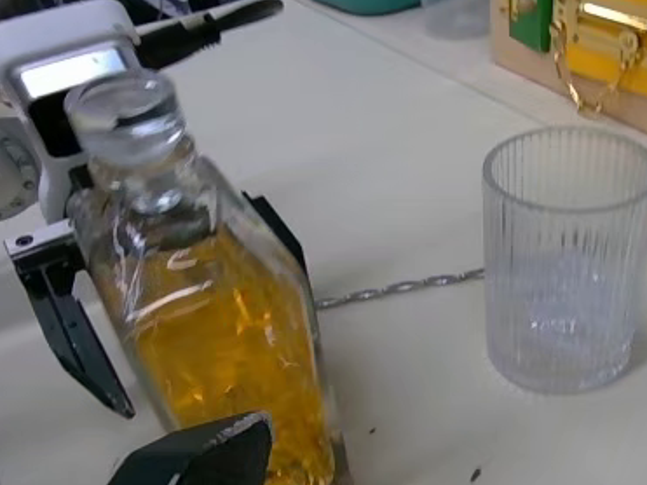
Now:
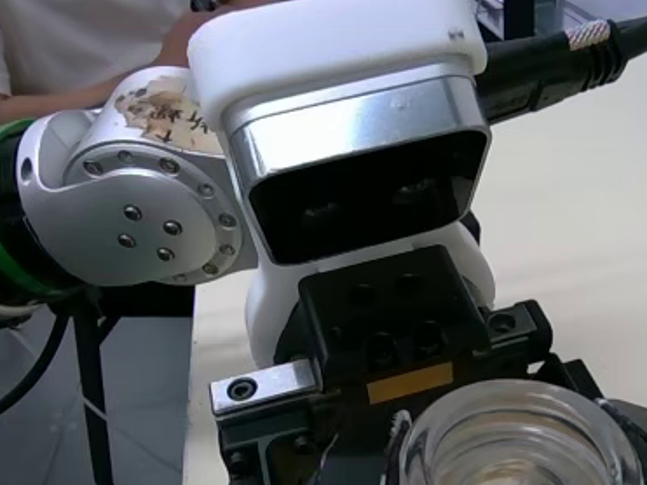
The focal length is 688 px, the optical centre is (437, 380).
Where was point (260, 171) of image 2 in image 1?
moved
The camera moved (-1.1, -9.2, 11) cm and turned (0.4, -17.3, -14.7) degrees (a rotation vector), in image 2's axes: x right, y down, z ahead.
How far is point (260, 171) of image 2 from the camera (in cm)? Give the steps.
In image 1: it moved, so can't triangulate
Depth ~ 9.9 cm
